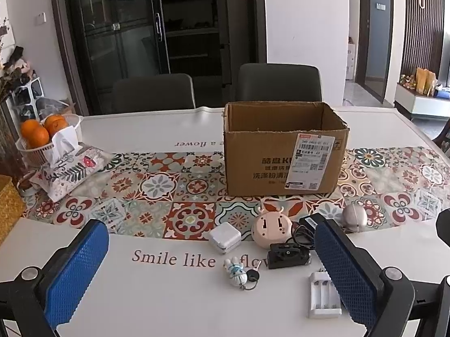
**Question:** Quick one: is the white cube charger near column 224, row 236 under 2.9 cm wide? (Y/N)
**Answer:** N

**Question:** Which is nearer to the camera, would you say: the tissue pouch or the pink round gadget?
**Answer:** The pink round gadget

**Question:** Which is closer: the white battery charger near column 323, row 295, the open cardboard box?
**Answer:** The white battery charger

